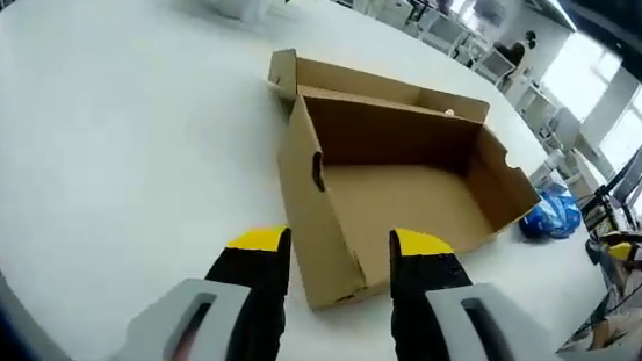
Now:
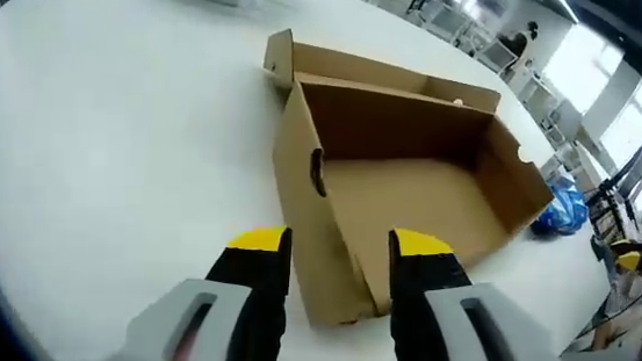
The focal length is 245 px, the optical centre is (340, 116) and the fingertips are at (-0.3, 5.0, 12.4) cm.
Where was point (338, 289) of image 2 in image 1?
[337, 277]
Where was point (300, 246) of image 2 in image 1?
[301, 239]
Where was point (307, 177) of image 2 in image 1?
[309, 178]
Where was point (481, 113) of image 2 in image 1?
[470, 122]
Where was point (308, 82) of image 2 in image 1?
[310, 96]
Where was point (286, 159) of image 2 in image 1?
[289, 163]
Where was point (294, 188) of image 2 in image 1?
[297, 190]
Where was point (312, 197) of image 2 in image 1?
[315, 196]
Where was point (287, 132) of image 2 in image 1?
[290, 141]
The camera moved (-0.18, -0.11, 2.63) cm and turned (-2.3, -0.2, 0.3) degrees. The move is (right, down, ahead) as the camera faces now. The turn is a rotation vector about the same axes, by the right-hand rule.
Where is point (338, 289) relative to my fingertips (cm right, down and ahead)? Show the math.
Match in image 1: (337, 277)
Lens distortion: too large to triangulate
Estimated depth ~ 9.3 cm
Right of the camera ~ -0.1 cm
Down from the camera ~ 8.1 cm
Offset = (right, down, depth) - fingertips = (-0.1, 8.1, 9.3) - (-0.3, 5.0, 12.4) = (0.2, 3.1, -3.1) cm
Between the fingers? no
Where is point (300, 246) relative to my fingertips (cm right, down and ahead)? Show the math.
Match in image 1: (301, 239)
Lens distortion: too large to triangulate
Estimated depth ~ 14.4 cm
Right of the camera ~ -2.7 cm
Down from the camera ~ 8.6 cm
Offset = (right, down, depth) - fingertips = (-2.7, 8.6, 14.4) - (-0.3, 5.0, 12.4) = (-2.4, 3.6, 2.0) cm
Between the fingers? no
